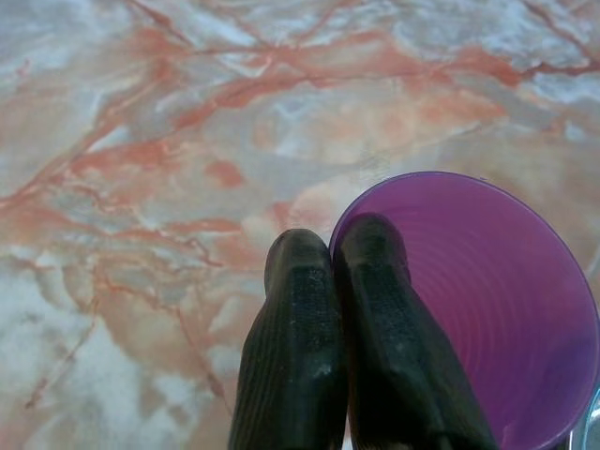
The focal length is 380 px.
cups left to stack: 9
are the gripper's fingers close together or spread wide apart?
they're close together.
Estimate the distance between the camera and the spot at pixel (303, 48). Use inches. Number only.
12.9
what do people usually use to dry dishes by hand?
a dish towel
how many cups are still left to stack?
there are 9 cups left to stack.
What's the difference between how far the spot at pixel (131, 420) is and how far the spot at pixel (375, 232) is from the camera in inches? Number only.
3.3
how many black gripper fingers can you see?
there are two black gripper fingers.
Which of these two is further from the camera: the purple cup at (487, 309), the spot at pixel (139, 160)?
spot at pixel (139, 160)
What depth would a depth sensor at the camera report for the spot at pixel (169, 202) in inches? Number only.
9.3
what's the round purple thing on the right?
a plastic cup
